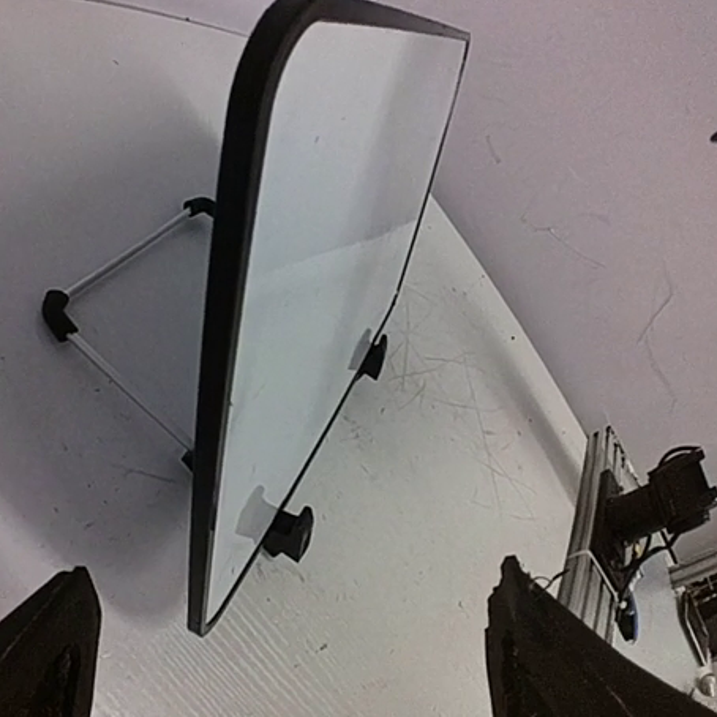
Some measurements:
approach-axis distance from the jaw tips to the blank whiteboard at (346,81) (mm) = 53
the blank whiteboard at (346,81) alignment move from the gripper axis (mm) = right 10, then up 89
